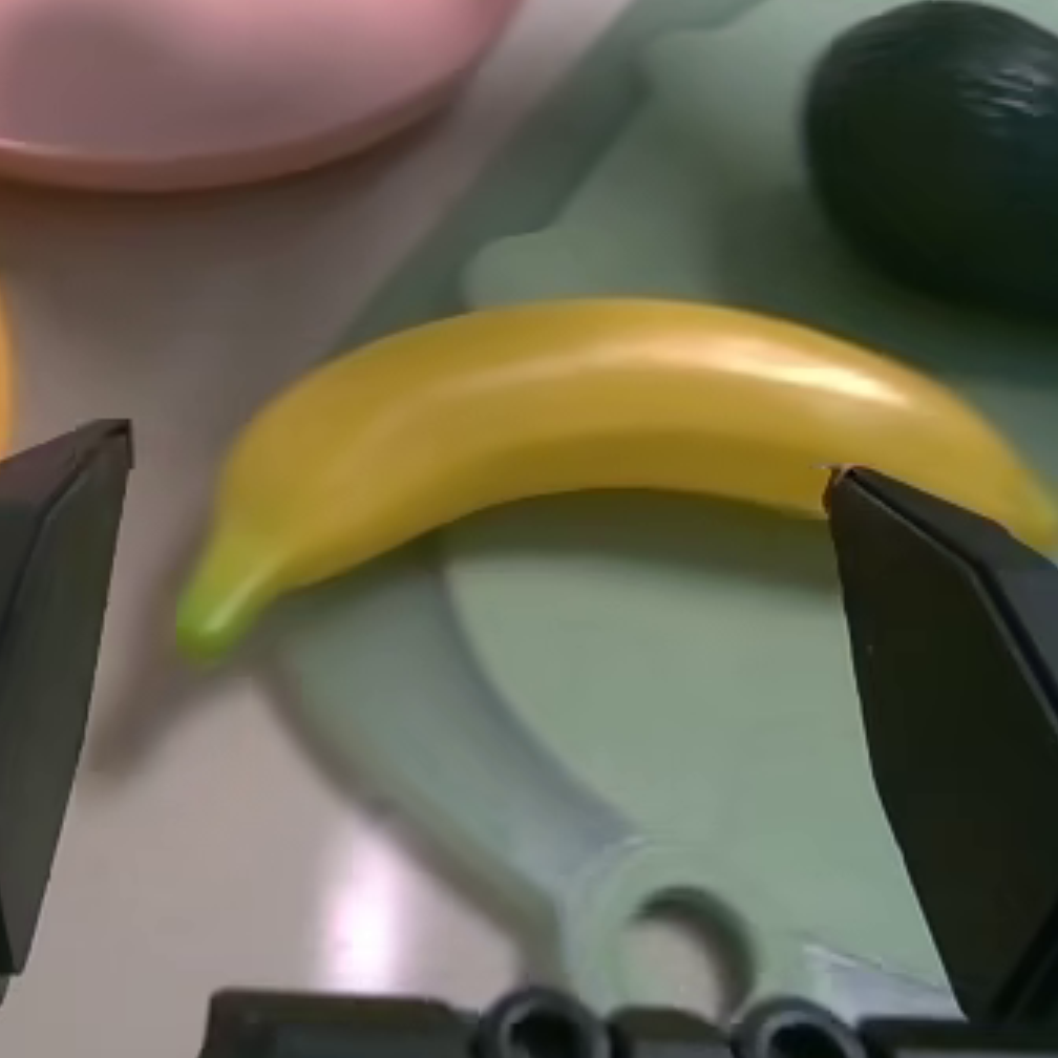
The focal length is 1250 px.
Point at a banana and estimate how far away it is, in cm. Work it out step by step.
Location: (458, 417)
Edge pixels: (217, 500), (964, 405)
Apparent size = √((964 − 217)² + (500 − 405)²) = 753 px
True size ≈ 13.9 cm
Depth = focal length × true size ÷ apparent size = 1250 × 13.9 ÷ 753 = 23.1 cm
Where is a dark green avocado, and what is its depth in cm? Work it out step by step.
Location: (984, 159)
Edge pixels: (983, 306), (1055, 35)
Apparent size = √((1055 − 983)² + (306 − 35)²) = 280 px
True size ≈ 5.7 cm
Depth = focal length × true size ÷ apparent size = 1250 × 5.7 ÷ 280 = 25.4 cm
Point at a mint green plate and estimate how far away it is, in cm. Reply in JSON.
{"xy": [590, 694], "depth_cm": 21.9}
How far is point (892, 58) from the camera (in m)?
0.26
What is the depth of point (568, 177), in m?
0.30
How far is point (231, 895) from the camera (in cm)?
19.8
